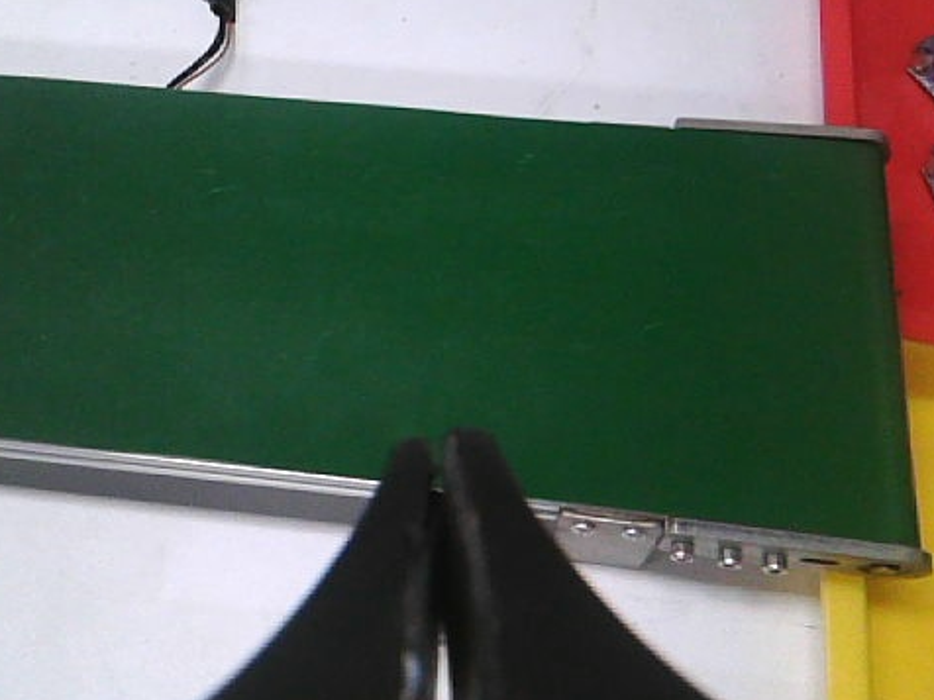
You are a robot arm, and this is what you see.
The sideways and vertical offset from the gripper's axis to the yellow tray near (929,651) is one hundred sixty-seven millimetres right and one hundred eighty millimetres down.
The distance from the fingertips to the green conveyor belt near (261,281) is two hundred forty-three millimetres.
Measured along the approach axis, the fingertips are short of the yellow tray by one hundred seventy-two millimetres.
